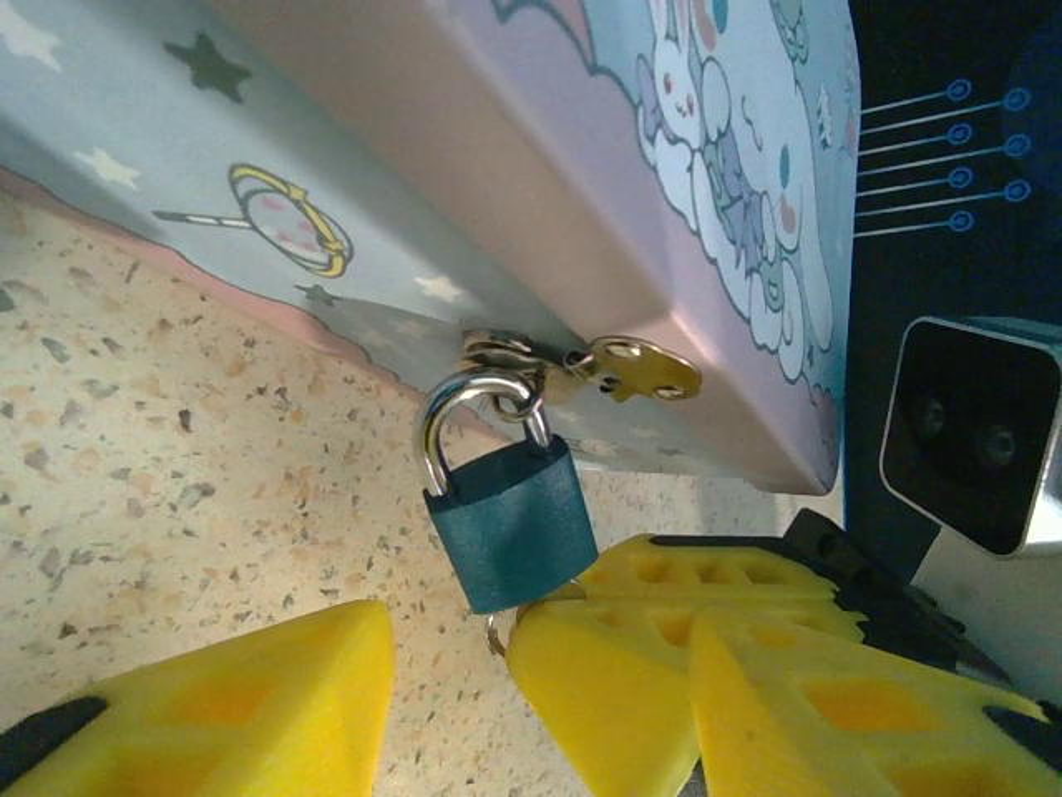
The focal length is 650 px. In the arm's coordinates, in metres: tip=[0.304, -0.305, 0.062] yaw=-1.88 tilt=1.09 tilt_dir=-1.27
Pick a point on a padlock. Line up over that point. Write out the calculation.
Padlock: at (510, 515)
Spot straight below the gripper: (316, 589)
Gap right in the image ~ 0.005 m
Gap up in the image ~ 0.016 m
Image right, in the arm's axes = (cos(yaw), sin(yaw)) = (cos(-1.88), sin(-1.88)) = (-0.304, -0.953)
Image up, in the arm's axes = (-sin(yaw), cos(yaw)) = (0.953, -0.304)
Move = gap right * image right + gap up * image up = 0.005 * (-0.304, -0.953) + 0.016 * (0.953, -0.304) = (0.014, -0.010) m
Goal = tip + move = (0.304, -0.305) + (0.014, -0.010) = (0.318, -0.315) m
Distance to move = sqrt(0.014**2 + (-0.010)**2) = 0.017 m
Already lined up (within 0.02 m)? 0.017 < 0.02, so yes
